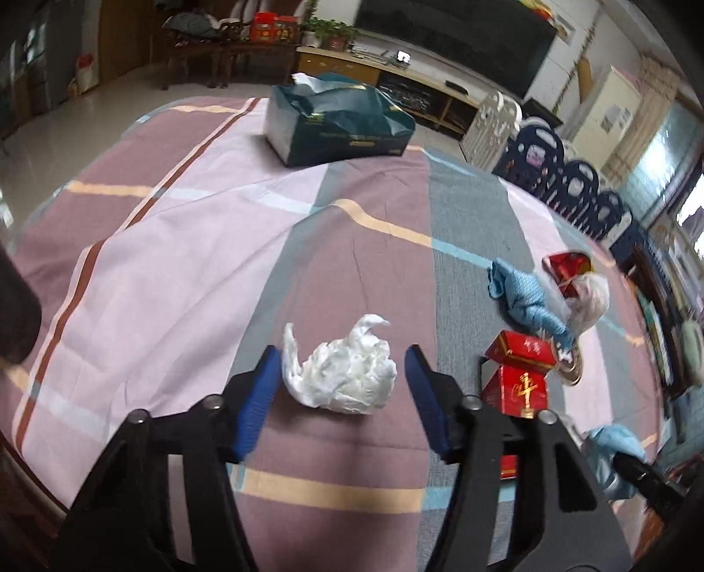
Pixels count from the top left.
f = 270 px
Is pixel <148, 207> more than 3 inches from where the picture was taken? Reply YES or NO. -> YES.
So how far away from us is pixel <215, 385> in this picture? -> 5.0 inches.
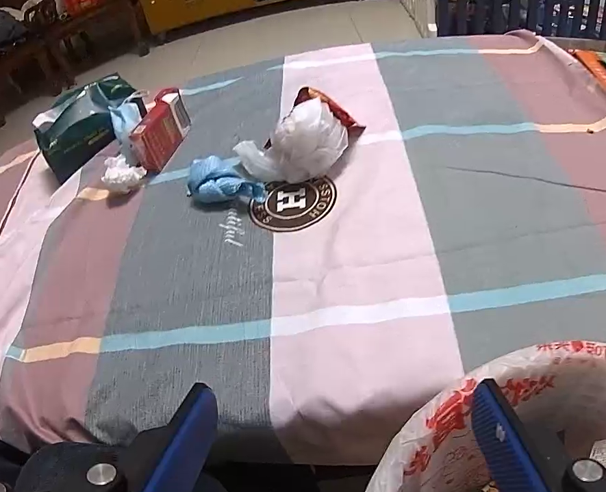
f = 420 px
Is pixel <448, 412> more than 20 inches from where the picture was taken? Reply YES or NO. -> NO.
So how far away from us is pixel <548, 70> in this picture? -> 18.9 inches.
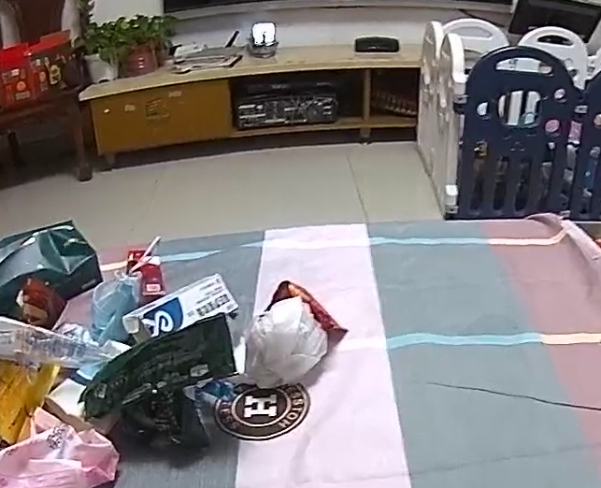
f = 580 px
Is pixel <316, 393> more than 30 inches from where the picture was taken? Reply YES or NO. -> NO.
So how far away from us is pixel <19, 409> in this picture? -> 17.6 inches.
